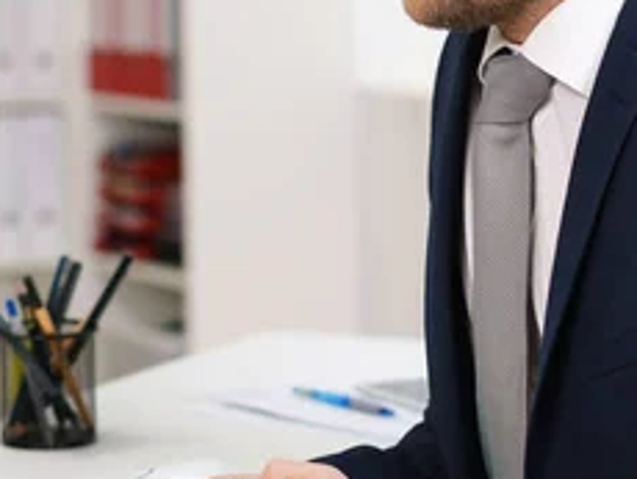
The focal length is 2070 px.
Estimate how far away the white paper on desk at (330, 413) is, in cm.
202.9
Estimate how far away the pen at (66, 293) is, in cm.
199.2
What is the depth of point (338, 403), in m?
2.06
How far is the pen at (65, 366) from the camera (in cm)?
191.9
